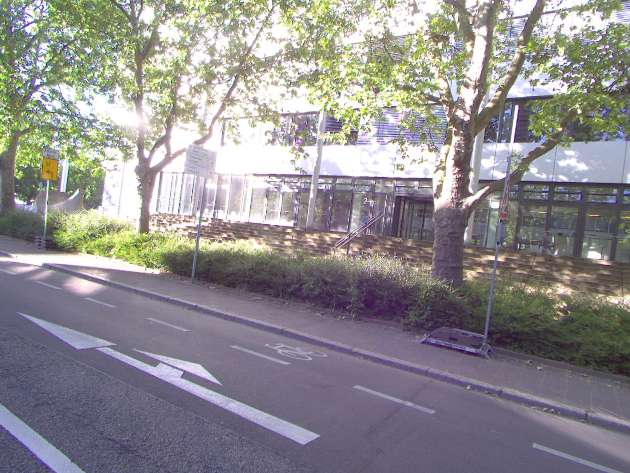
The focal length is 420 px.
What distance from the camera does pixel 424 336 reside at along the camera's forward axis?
7.95m

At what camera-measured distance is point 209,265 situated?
11557mm

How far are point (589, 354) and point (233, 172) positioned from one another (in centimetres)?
2486

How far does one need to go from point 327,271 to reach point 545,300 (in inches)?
181

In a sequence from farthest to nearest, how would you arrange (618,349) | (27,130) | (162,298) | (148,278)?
(27,130), (148,278), (162,298), (618,349)

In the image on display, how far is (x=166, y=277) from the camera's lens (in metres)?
12.1

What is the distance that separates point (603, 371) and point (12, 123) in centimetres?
2324

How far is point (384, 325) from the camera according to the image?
8464 mm

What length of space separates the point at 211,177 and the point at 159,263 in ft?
10.1

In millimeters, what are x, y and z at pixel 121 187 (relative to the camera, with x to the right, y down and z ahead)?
(-13217, -3222, 28918)

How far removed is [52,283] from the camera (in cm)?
933

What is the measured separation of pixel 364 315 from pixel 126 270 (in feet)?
24.6

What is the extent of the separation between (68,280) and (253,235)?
420 inches

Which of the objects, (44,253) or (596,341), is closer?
(596,341)

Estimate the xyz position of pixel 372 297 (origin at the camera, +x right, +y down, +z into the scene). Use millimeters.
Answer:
(1220, 1234, 8884)

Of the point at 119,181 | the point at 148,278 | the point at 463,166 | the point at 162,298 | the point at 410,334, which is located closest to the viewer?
the point at 410,334

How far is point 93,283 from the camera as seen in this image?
10.2 meters

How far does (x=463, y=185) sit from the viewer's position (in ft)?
28.4

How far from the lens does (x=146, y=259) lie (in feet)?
41.9

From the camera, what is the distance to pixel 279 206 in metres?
26.6

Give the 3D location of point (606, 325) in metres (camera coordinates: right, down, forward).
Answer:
(4.97, 1.46, 7.08)

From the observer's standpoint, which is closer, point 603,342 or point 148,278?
point 603,342

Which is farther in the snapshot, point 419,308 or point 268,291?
point 268,291
